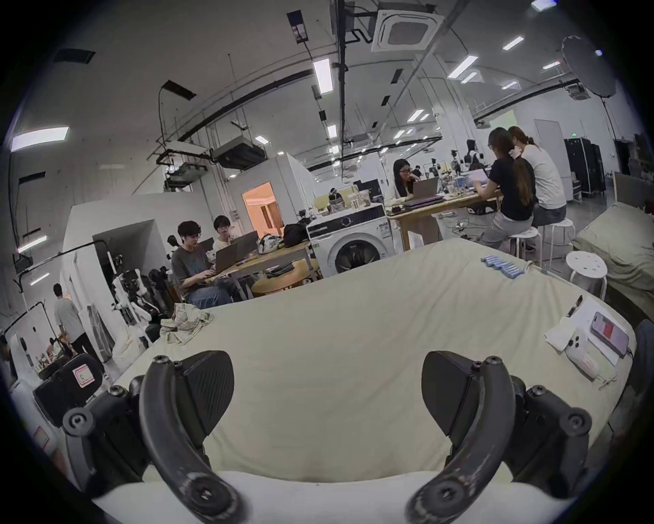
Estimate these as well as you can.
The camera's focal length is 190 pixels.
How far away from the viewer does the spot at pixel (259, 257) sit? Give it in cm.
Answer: 154.4cm.
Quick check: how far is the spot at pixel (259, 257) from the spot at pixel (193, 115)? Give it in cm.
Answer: 521.2cm.
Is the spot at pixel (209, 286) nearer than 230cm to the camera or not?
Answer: Yes.
